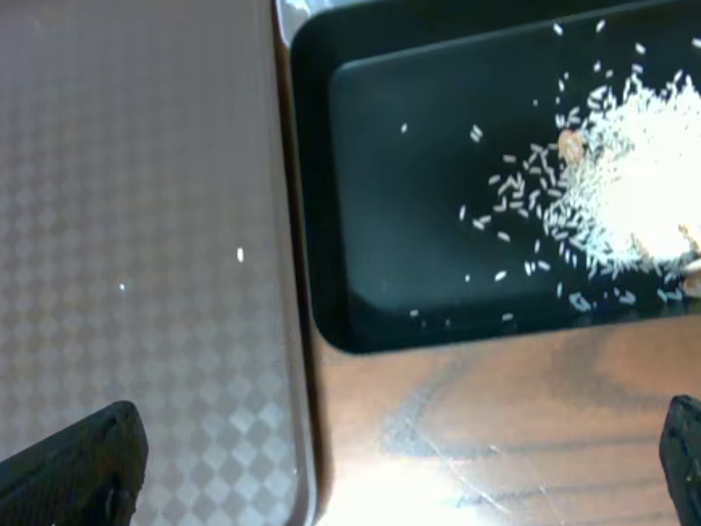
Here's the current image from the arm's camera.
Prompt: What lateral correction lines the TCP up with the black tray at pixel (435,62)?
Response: 23 millimeters to the right

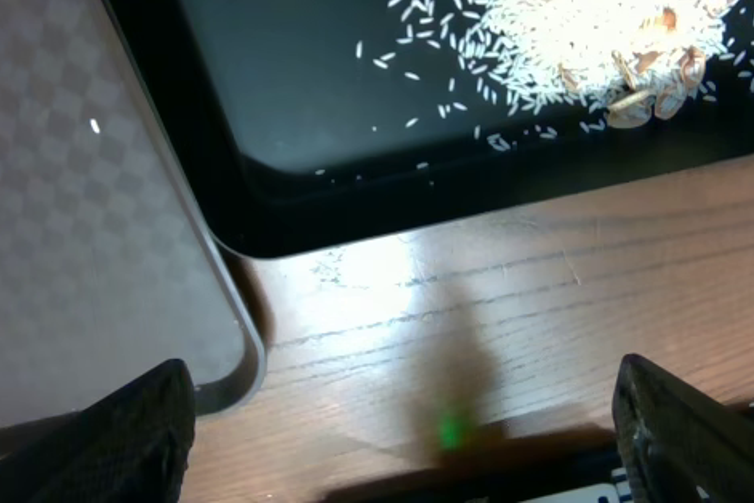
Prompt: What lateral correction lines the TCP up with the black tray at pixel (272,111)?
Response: 57 millimeters to the left

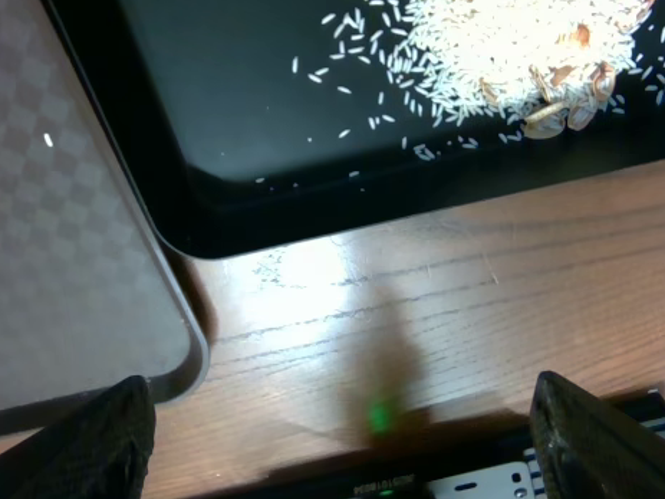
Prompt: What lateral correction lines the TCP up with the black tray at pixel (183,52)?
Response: 71 millimeters to the left

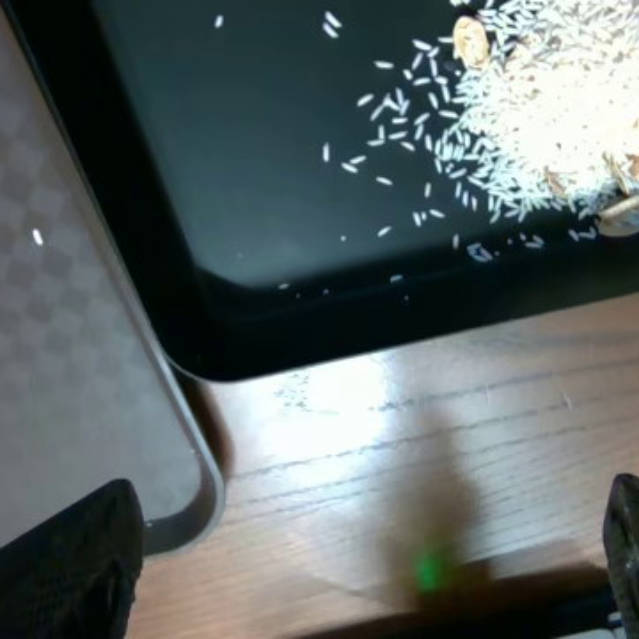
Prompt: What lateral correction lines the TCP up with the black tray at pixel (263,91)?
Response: 39 millimeters to the left

